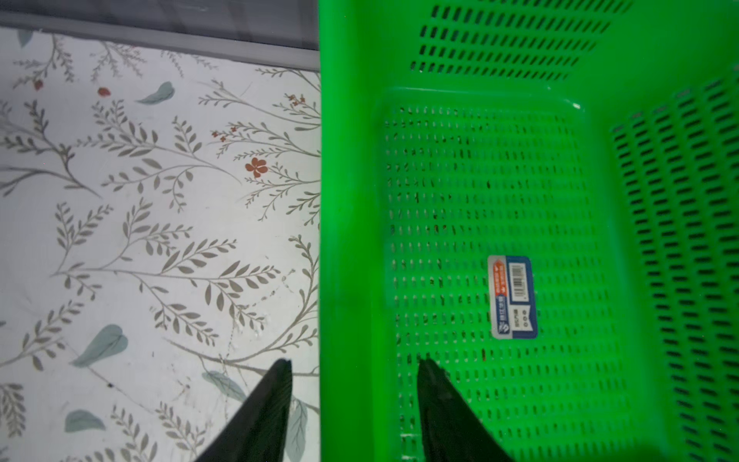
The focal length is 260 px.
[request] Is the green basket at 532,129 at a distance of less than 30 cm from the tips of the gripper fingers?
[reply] Yes
